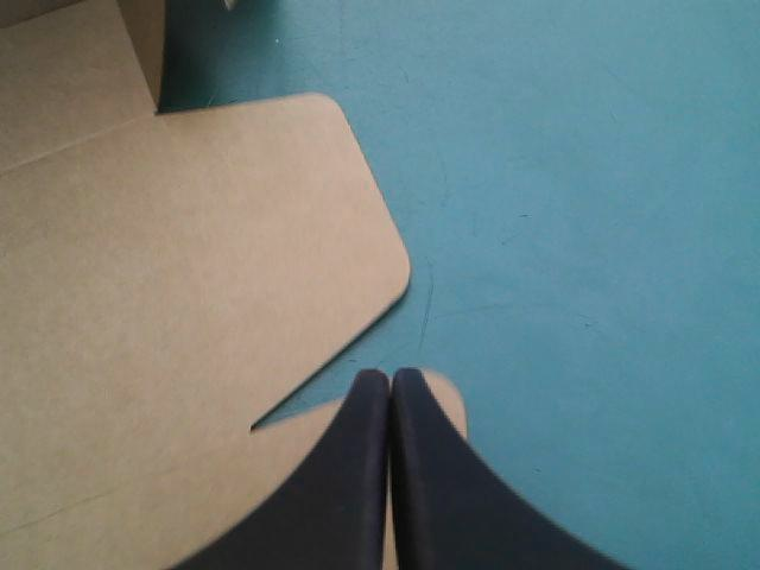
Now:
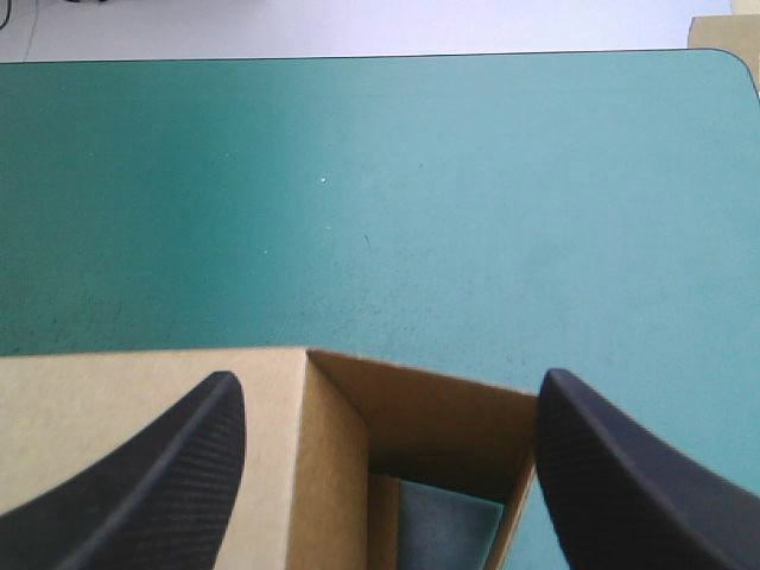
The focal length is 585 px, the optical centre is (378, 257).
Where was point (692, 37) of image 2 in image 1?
out of view
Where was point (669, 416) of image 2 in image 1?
out of view
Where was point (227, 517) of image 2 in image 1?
on the gripper
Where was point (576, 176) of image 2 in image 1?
out of view
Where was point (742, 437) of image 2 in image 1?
out of view
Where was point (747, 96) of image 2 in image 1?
out of view
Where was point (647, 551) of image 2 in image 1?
on the gripper
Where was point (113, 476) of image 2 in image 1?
on the gripper
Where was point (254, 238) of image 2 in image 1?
out of view
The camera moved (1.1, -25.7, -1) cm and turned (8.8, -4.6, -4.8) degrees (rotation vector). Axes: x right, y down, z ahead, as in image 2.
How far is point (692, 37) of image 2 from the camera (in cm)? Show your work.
Match in image 1: out of view, so can't triangulate
Depth: about 59.3 cm
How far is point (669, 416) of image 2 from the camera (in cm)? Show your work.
Match in image 1: out of view, so can't triangulate
Depth: about 40.5 cm
